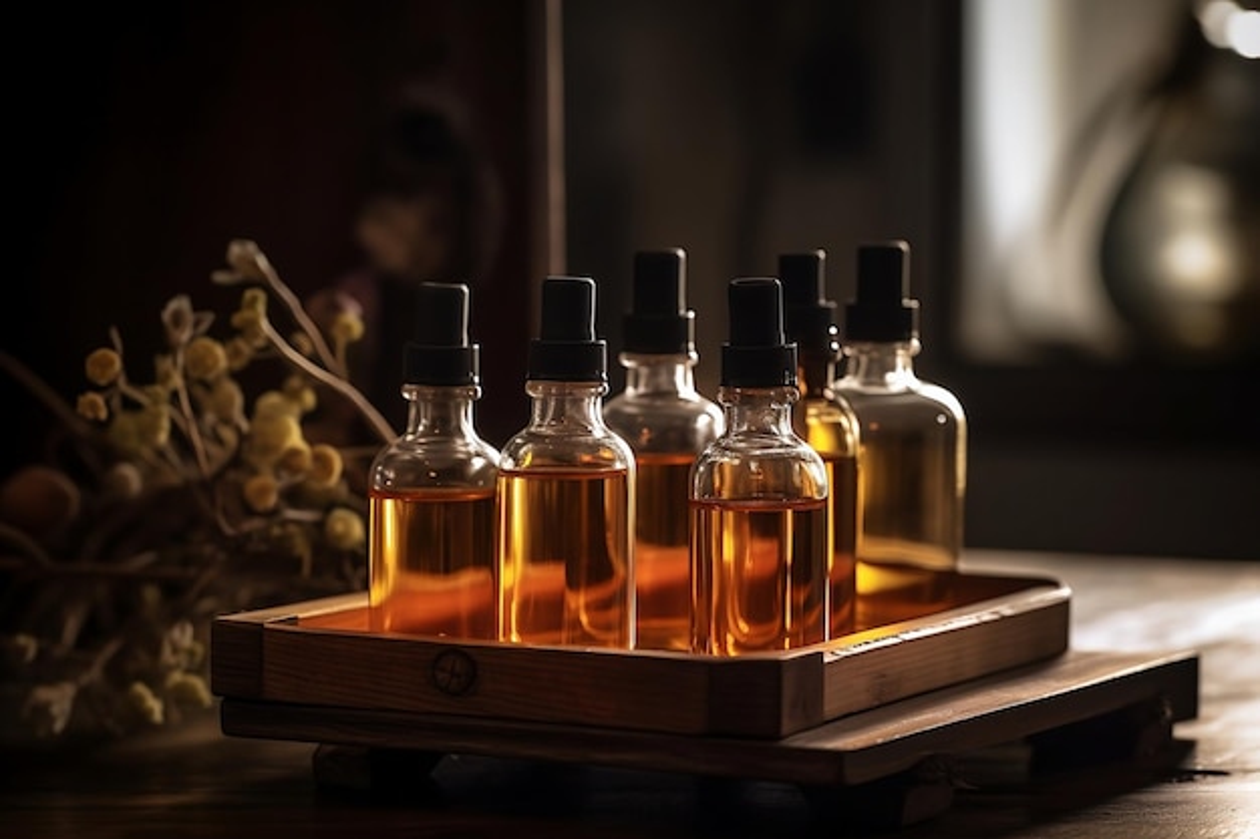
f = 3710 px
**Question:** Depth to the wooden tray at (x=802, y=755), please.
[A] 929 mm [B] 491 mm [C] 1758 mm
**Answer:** A

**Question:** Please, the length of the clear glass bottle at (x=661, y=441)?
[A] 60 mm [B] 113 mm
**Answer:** B

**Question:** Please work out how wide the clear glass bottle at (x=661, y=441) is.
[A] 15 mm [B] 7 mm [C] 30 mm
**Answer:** C

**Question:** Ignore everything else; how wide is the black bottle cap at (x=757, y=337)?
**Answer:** 19 mm.

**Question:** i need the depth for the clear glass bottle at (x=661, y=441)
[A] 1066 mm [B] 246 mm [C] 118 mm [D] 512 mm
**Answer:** A

